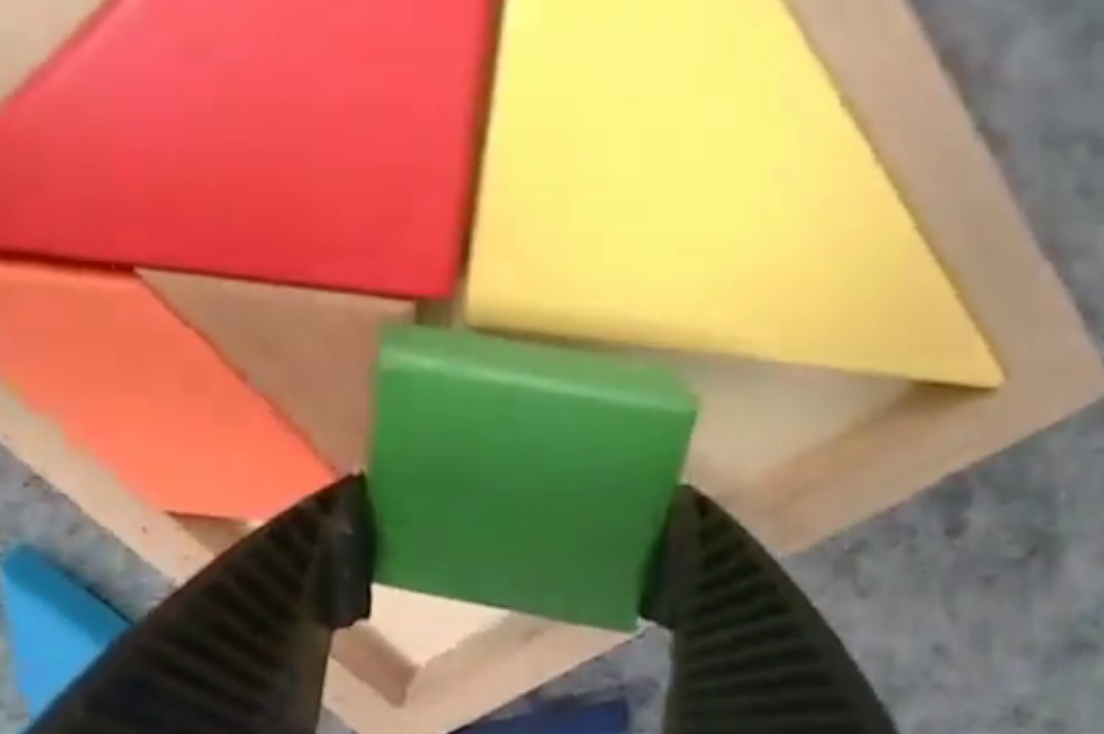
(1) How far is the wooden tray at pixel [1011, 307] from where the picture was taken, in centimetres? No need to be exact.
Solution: 12 centimetres
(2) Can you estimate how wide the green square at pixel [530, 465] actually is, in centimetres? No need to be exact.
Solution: 4 centimetres
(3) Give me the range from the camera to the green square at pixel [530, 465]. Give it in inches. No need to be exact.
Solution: 4 inches
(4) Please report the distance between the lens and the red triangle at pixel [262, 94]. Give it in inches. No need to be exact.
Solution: 4 inches
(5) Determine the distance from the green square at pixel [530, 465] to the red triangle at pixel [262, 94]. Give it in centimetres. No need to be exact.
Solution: 5 centimetres
